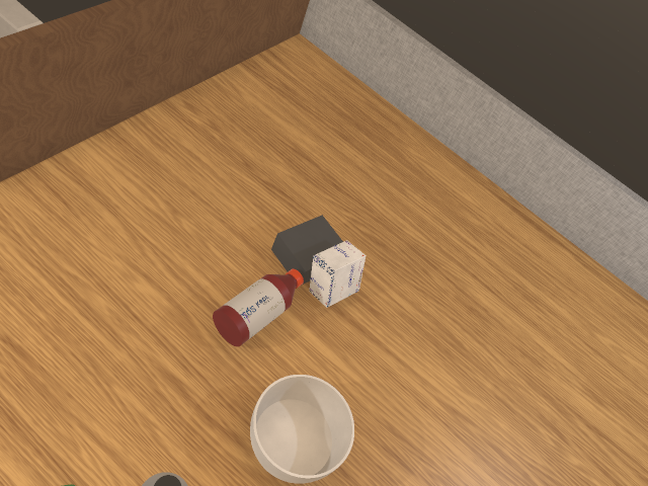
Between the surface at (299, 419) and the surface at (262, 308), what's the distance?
roughly 171 mm
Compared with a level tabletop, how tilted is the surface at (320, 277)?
roughly 90°
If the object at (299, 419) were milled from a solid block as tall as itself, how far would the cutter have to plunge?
roughly 60 mm
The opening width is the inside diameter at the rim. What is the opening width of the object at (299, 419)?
roughly 135 mm
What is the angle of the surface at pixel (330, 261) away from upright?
roughly 72°
